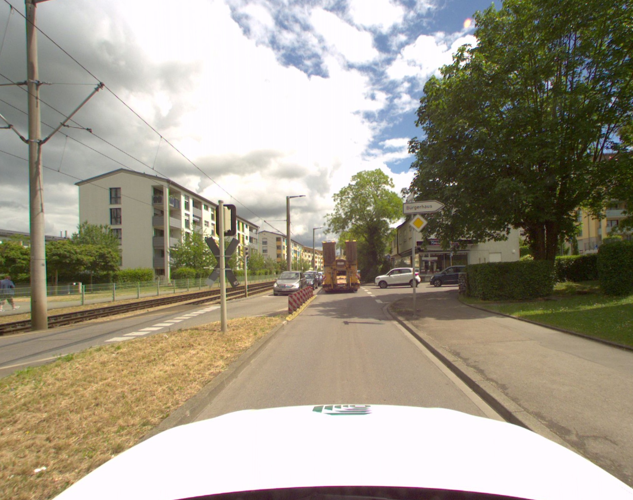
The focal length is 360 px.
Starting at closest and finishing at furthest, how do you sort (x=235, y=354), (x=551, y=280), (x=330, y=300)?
(x=235, y=354) < (x=551, y=280) < (x=330, y=300)

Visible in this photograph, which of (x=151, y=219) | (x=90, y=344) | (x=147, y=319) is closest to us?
(x=90, y=344)

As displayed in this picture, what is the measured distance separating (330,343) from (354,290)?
58.2ft

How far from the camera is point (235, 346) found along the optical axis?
22.0ft

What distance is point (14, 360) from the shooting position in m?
6.43

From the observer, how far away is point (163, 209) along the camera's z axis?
48541mm

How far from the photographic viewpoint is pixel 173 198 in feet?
169

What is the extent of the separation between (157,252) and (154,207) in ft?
19.9

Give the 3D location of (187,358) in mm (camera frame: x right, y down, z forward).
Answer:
(-2099, 1763, 5910)

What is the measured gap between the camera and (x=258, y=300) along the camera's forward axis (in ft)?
64.1

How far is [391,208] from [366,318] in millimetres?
25934

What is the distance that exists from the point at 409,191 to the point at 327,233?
27709mm

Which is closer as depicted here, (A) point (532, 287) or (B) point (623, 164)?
(B) point (623, 164)

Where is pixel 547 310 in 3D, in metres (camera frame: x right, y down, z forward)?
(6.16, 1.59, 9.06)

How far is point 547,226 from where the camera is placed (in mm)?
15659

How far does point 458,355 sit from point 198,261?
39.0 metres

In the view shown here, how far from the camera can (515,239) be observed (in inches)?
1323

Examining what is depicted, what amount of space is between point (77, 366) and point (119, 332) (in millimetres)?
3922

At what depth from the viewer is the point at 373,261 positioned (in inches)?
1588

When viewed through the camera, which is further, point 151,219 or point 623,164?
point 151,219

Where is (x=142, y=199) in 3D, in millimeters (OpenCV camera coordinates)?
(-22879, -6544, 49297)

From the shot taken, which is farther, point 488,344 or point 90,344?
point 90,344

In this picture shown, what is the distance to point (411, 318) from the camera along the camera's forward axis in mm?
10089
